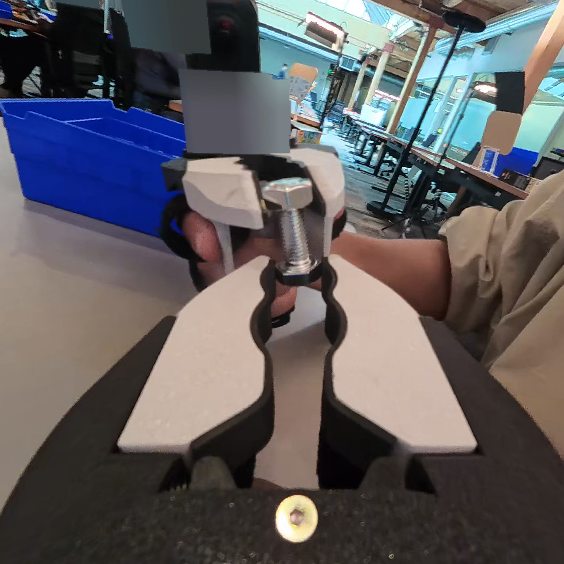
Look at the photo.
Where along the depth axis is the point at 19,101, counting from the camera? Roughly 38.2 cm from the viewpoint.
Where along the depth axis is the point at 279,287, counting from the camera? Roughly 21.8 cm from the viewpoint.
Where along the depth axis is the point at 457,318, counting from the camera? Roughly 37.2 cm from the viewpoint.
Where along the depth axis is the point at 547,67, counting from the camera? Roughly 315.4 cm from the viewpoint.
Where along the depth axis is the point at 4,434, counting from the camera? Roughly 19.1 cm from the viewpoint.
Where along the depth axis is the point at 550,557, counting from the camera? Roughly 4.6 cm from the viewpoint.
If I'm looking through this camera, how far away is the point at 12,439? Estimated at 19.0 cm.
